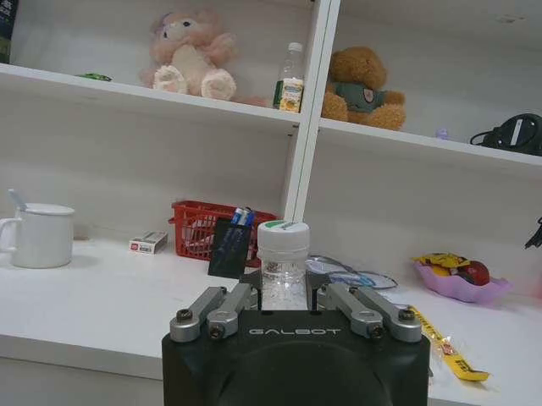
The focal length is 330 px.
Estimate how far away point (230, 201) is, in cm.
91.5
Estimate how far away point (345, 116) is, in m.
0.708
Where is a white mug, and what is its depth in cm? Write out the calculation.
Pixel: (38, 235)
Opposite edges: (40, 268), (41, 204)
Size in the image = √((41 - 40)² + (268 - 204)²) = 64 px
Actual size ≈ 10.8 cm
Distance = focal length · actual size / size in the image = 330 · 10.8 / 64 = 55.7 cm
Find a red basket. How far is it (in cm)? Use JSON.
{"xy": [202, 228], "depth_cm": 74.4}
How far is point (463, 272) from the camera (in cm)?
83.5
